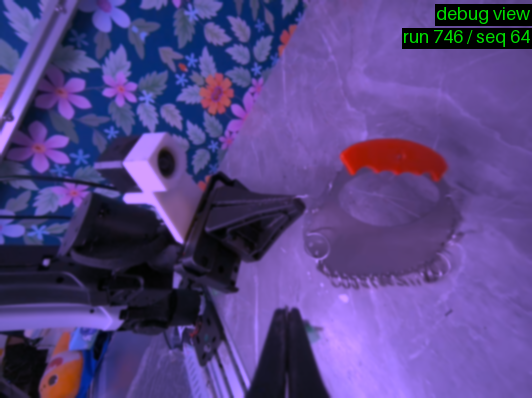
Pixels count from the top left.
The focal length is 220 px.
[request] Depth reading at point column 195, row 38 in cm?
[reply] 56.3 cm.
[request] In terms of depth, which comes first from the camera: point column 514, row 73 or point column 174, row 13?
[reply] Point column 514, row 73.
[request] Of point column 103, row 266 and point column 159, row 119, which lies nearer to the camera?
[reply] Point column 103, row 266.
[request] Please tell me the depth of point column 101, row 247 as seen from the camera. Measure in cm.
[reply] 21.3 cm.
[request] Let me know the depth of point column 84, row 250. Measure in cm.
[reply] 20.5 cm.
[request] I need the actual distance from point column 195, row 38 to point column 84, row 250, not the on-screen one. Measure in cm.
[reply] 55.1 cm.
